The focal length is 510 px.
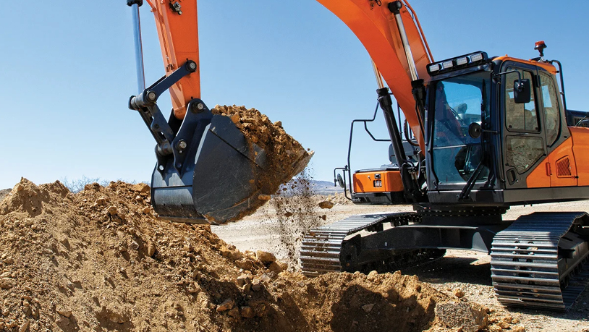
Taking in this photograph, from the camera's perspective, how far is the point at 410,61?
20.9ft

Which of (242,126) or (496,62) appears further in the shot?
(496,62)

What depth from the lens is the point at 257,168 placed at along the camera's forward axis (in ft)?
13.6

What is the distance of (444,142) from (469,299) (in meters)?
1.81

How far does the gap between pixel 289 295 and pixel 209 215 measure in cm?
172

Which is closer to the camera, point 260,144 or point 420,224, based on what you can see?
point 260,144

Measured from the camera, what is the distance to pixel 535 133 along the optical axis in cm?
588

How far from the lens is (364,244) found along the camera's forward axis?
22.7ft

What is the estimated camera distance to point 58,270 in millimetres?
4272

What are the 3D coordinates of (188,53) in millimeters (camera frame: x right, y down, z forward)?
(-877, -935, 4248)

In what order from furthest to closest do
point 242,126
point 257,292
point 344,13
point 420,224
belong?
point 420,224, point 344,13, point 257,292, point 242,126

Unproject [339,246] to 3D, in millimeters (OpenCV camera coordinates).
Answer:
(577, 1021, 6552)

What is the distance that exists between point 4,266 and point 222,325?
5.99ft

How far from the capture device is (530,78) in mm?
6042

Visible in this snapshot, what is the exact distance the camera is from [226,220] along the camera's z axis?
394 cm

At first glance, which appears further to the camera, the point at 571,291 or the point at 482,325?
the point at 571,291

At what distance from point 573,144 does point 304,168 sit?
3813mm

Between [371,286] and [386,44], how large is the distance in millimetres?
2886

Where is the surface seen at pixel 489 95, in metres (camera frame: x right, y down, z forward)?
(2.20, -0.80, 5.73)

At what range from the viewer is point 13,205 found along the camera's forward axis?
491cm

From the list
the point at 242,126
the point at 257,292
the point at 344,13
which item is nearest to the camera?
the point at 242,126

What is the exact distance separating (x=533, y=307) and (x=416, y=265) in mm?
2660

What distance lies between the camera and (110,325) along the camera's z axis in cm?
399
